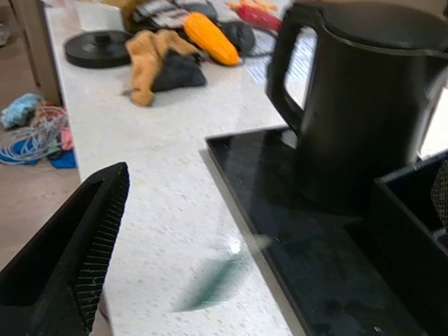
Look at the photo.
Find the true width of the tall black kettle at (367, 98).
1. 8.5cm
2. 13.4cm
3. 21.0cm
4. 5.4cm
3

Roughly how far is the tall black kettle at (367, 98) from the black tray at (321, 273) in the actual scene?
1. 28.3cm
2. 44.8cm
3. 17.8cm
4. 11.2cm
3

How far off is the black tray at (321, 273) from whoever took this picture?
1. 24.9cm
2. 43.1cm
2

